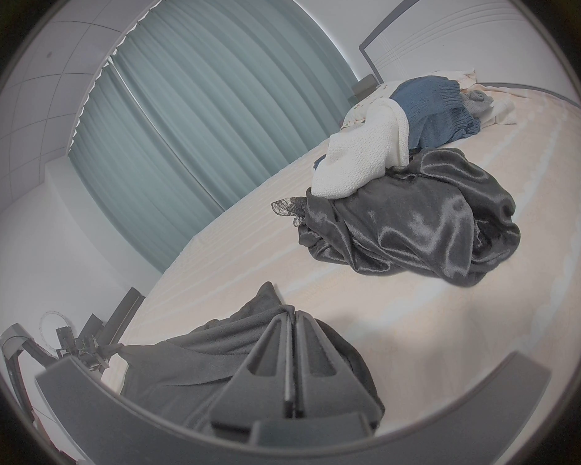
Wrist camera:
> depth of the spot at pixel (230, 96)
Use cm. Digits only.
103.1
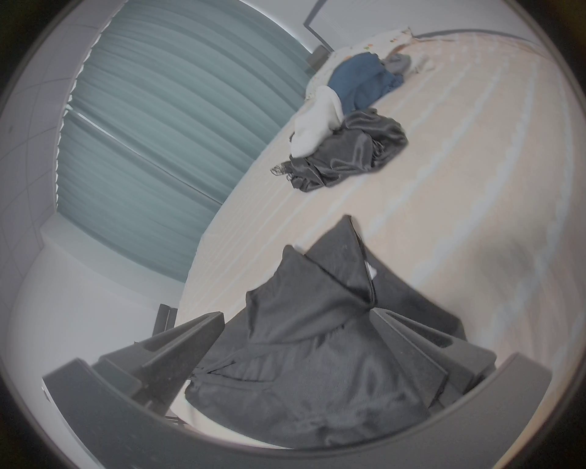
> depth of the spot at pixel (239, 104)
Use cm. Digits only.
110.7
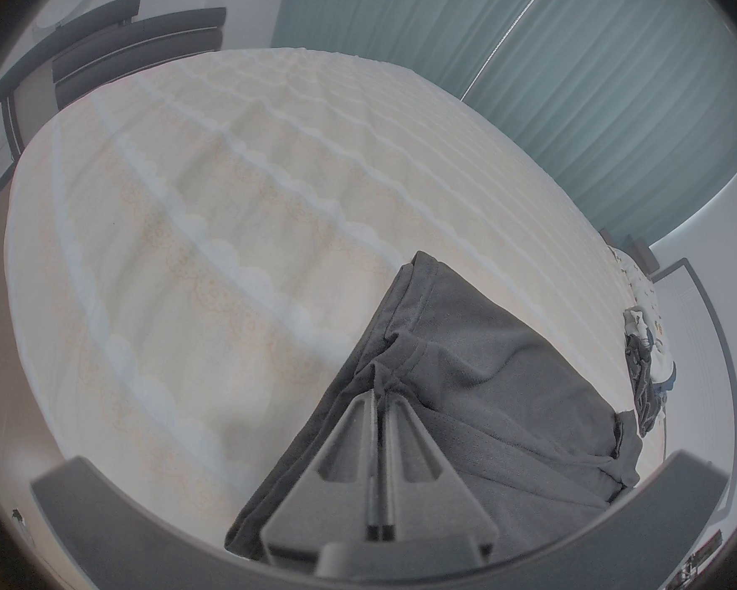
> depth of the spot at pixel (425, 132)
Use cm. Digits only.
30.1
